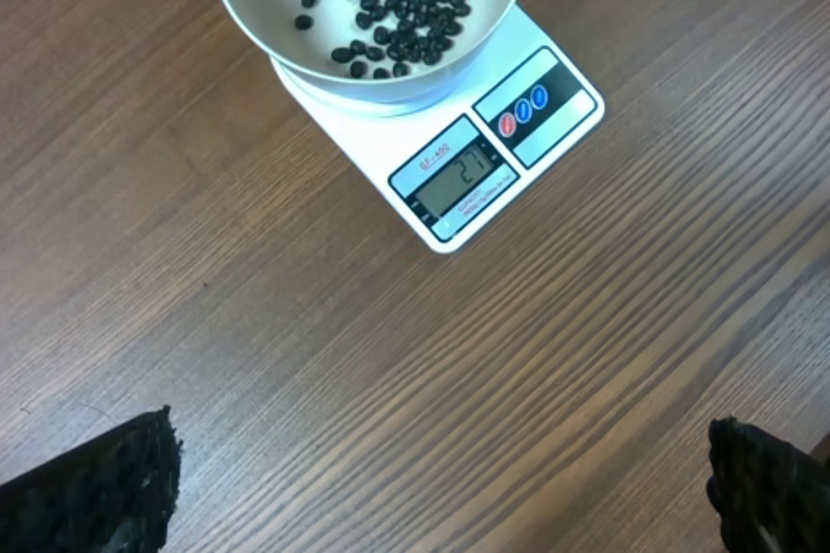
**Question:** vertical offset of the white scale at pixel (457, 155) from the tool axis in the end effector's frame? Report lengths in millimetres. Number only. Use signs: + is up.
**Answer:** -38

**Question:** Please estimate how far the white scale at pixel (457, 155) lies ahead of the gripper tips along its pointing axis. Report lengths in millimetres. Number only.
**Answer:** 283

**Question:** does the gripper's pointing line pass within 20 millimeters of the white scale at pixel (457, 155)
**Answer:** no

